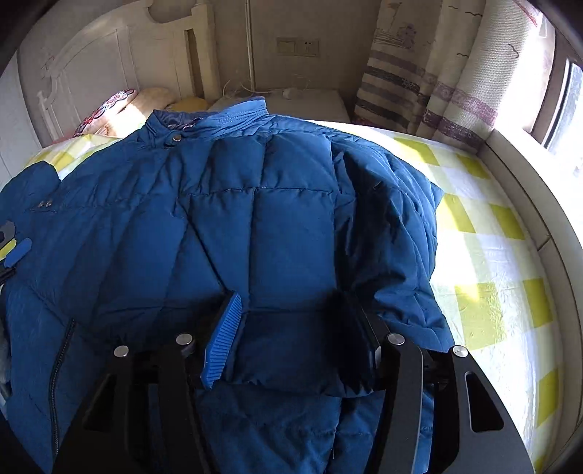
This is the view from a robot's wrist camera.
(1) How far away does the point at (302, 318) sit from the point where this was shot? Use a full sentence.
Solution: From the lens, the point at (302, 318) is about 113 mm away.
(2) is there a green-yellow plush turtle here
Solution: No
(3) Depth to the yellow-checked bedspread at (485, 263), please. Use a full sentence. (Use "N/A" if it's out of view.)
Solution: Looking through the camera, the yellow-checked bedspread at (485, 263) is about 151 mm away.
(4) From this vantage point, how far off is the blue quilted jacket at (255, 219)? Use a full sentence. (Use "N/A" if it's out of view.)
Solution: Seen from the camera, the blue quilted jacket at (255, 219) lies at a depth of 134 mm.
